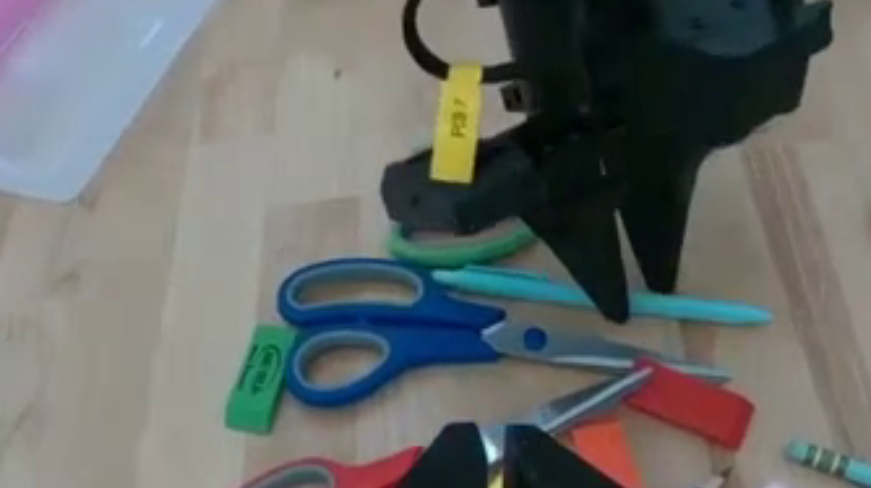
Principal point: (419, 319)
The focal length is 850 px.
Compute the offset of the small green eraser from the fingertips (where they meet when closed) in the camera frame, x right, y up, z backward, in metres.
(-0.081, -0.017, -0.250)
